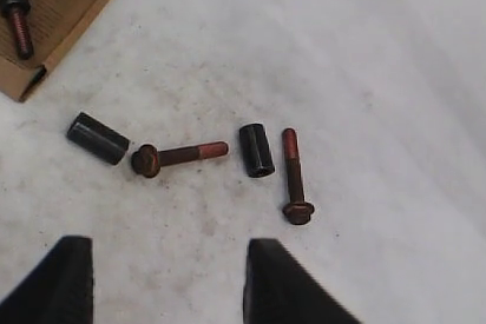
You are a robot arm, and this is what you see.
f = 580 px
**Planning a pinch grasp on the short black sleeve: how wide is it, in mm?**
17 mm

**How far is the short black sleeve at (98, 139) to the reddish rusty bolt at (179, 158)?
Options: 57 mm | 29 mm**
57 mm

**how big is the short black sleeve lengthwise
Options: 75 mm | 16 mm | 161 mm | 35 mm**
35 mm

